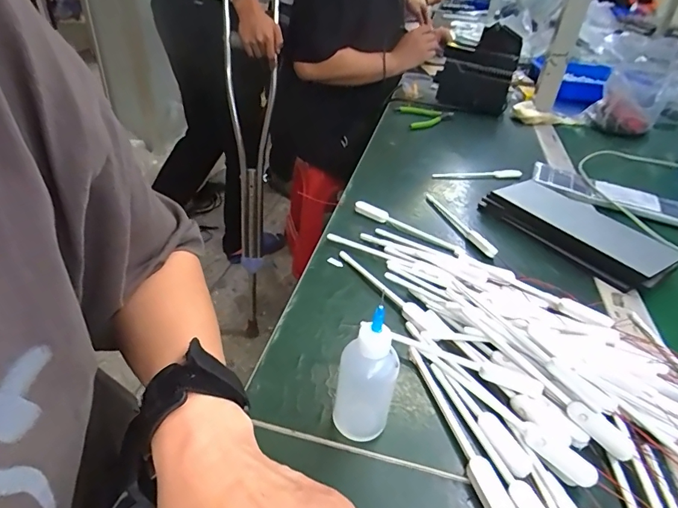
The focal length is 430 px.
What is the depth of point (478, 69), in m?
0.884
